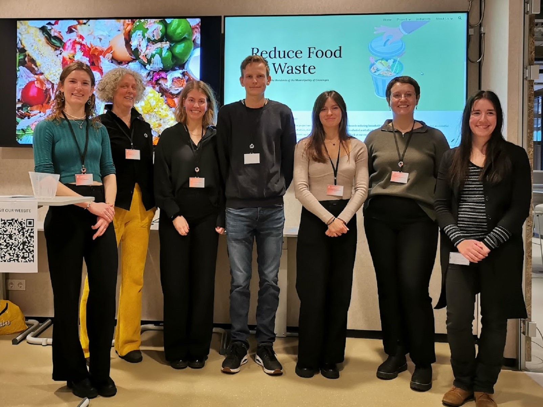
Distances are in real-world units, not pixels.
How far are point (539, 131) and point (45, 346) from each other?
431cm

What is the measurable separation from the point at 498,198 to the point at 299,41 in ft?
6.15

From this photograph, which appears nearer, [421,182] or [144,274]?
[421,182]

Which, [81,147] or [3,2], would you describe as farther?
[3,2]

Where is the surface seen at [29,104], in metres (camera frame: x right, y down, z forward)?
(-1.85, -0.76, 3.53)

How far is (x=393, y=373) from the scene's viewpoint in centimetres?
269

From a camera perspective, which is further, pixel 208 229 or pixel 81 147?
pixel 208 229

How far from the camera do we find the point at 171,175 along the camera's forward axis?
2771mm

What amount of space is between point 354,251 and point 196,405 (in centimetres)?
115

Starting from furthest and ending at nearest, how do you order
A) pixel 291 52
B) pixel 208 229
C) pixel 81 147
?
pixel 291 52 → pixel 208 229 → pixel 81 147

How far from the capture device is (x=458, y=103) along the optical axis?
10.9ft

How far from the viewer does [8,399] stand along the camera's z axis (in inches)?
91.7

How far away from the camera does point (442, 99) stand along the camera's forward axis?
132 inches

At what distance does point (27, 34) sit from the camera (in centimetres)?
352

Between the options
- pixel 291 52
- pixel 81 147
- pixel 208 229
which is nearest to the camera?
pixel 81 147

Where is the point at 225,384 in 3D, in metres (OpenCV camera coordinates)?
(-0.25, 0.99, 2.55)

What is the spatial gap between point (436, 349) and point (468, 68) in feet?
6.60

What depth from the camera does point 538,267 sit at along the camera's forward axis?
231 inches

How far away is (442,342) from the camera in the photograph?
3467 mm

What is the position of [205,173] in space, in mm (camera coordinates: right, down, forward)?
(-386, -177, 2736)

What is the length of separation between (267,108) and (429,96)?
134cm

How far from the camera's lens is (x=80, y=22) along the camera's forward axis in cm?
351

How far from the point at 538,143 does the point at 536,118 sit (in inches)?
12.9
